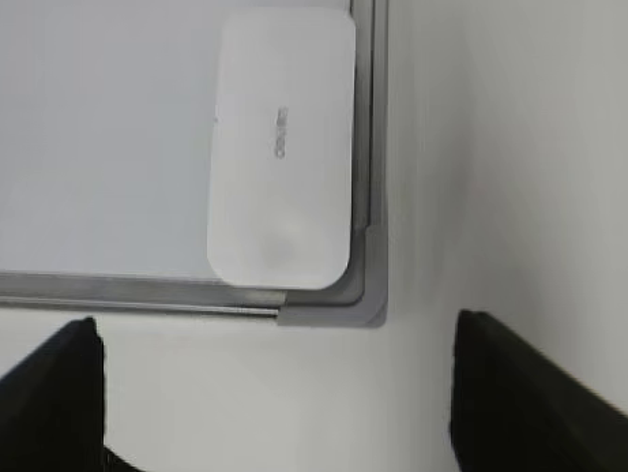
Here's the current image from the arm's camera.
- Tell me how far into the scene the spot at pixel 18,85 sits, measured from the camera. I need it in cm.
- 34 cm.
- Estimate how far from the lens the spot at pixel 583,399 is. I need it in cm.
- 9 cm.
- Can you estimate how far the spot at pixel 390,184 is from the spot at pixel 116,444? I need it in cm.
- 18 cm.
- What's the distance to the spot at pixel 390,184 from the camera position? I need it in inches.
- 13 in.
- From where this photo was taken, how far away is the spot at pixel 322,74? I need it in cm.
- 31 cm.
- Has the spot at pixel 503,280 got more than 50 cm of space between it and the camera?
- No.
